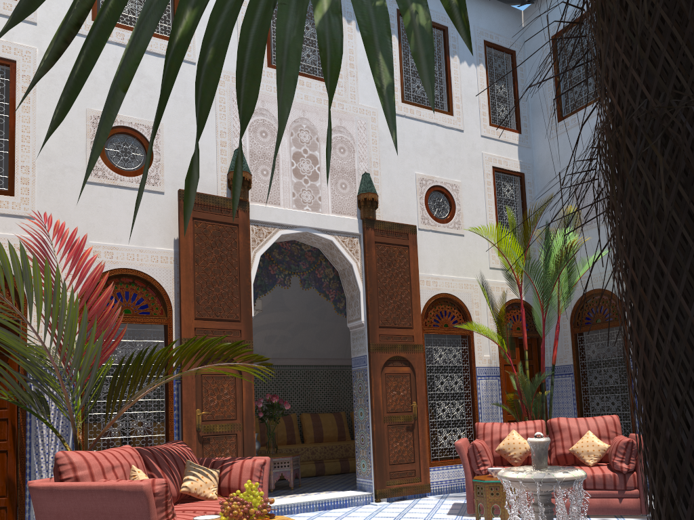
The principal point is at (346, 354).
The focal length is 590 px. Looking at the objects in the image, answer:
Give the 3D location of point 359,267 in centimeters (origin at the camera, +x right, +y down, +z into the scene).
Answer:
(11, -78, 531)

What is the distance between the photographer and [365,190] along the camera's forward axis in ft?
17.5

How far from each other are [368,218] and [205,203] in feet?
4.90

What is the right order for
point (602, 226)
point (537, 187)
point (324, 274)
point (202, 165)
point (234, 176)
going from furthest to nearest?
point (537, 187), point (602, 226), point (324, 274), point (202, 165), point (234, 176)

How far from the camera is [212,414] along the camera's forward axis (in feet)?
14.6

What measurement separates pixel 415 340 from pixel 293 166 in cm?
187

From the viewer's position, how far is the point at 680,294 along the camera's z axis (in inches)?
18.0

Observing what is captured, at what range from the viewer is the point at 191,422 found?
4.33 meters

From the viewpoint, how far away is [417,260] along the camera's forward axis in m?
5.56

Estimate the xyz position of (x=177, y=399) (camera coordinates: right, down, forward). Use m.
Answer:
(-1.26, 0.34, 4.41)

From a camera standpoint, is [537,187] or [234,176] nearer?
[234,176]

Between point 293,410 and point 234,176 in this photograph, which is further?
point 293,410

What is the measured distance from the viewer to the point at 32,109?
13.5 feet

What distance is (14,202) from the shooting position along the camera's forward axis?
402 centimetres

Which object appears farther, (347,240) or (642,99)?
(347,240)

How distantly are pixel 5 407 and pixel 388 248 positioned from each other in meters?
3.30

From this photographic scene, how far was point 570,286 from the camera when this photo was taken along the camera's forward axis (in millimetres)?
5262

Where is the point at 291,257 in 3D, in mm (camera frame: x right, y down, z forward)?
(-499, -858, 5295)

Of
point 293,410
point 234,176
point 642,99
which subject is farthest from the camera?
point 293,410

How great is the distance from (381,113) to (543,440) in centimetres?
395

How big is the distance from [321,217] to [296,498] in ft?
7.95

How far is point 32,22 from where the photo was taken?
4.19 m

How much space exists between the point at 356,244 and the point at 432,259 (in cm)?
85
